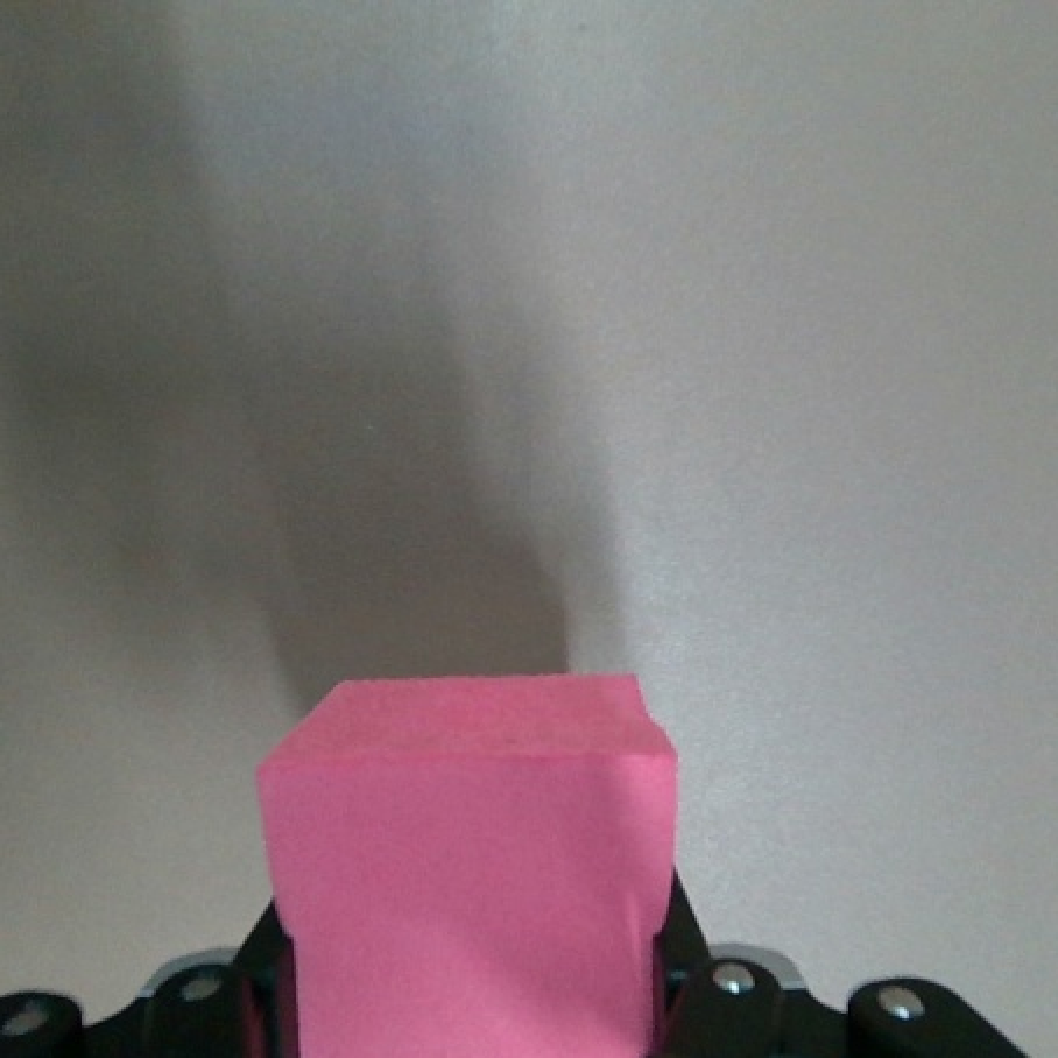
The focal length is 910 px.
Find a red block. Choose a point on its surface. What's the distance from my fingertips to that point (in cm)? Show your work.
Where the fingertips would meet: pixel (486, 891), depth ≈ 16.4 cm
Red block: pixel (471, 833), depth ≈ 12.0 cm
Ahead = object depth - fingertip depth = 12.0 - 16.4 = -4.4 cm
Right of the fingertips ≈ 0.1 cm
Down from the fingertips ≈ -2.4 cm
Total distance = √(ahead² + right² + down²) = √((-4.4)² + 0.1² + (-2.4)²) = 5.0 cm
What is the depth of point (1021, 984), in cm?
24.7
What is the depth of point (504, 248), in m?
0.223
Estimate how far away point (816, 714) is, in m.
0.237
